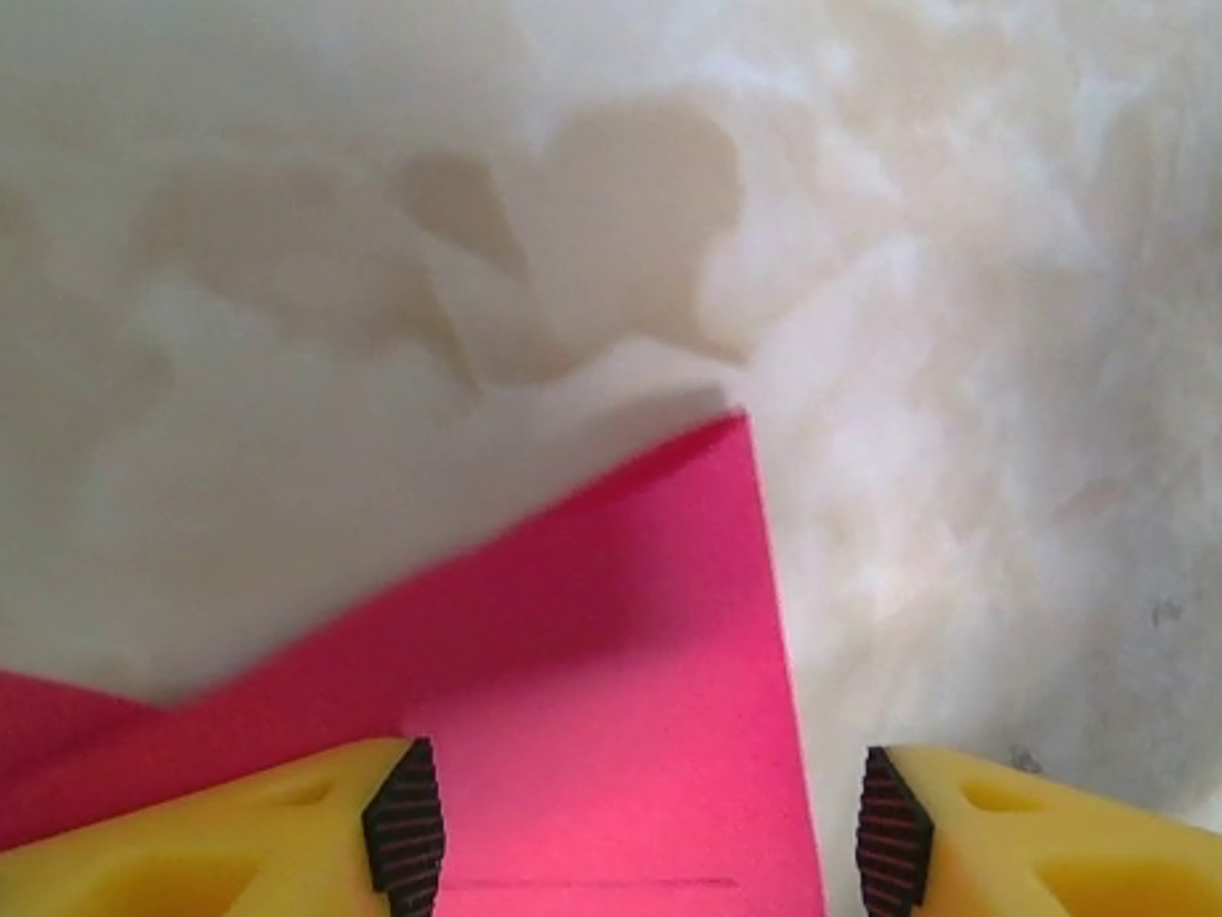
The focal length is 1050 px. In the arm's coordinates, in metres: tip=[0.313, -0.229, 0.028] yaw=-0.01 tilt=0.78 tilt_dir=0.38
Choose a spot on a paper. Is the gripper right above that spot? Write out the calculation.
Paper: at (588, 665)
Where the gripper would land: (553, 736)
Error right in the picture ≈ 0.004 m
Error up in the picture ≈ 0.007 m
Picture right, in the arm's axes = (cos(yaw), sin(yaw)) = (cos(-0.01), sin(-0.01)) = (1.000, -0.010)
Picture up, in the arm's axes = (-sin(yaw), cos(yaw)) = (0.010, 1.000)
Move = error right * picture right + error up * picture up = 0.004 * (1.000, -0.010) + 0.007 * (0.010, 1.000) = (0.004, 0.007) m
New position = tip + move = (0.313, -0.229) + (0.004, 0.007) = (0.317, -0.222) m
Distance to move = sqrt(0.004^2 + 0.007^2) = 0.008 m
Lined up (within 0.02 m)? 0.008 < 0.02, so yes
